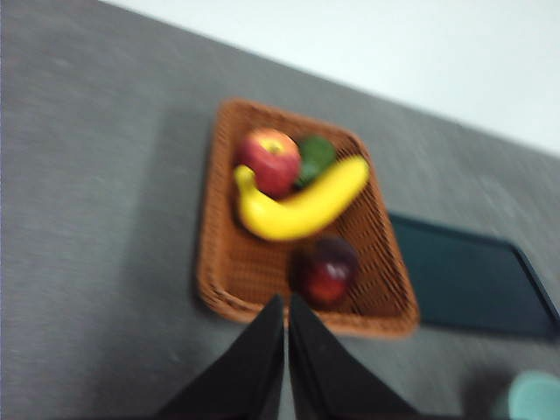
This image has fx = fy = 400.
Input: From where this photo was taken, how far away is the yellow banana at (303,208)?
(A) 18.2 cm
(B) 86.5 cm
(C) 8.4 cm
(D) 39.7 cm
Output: (D) 39.7 cm
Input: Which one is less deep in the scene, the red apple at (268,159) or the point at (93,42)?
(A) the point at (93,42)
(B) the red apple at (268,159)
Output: (B) the red apple at (268,159)
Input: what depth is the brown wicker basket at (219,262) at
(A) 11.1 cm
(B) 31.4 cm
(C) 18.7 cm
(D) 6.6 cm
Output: (B) 31.4 cm
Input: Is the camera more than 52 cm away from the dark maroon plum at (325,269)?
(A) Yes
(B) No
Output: (B) No
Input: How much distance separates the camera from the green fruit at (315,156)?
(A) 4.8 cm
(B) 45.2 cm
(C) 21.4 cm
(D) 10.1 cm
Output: (B) 45.2 cm
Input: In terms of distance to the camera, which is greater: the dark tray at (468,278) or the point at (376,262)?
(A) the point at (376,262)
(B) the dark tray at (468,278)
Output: (B) the dark tray at (468,278)
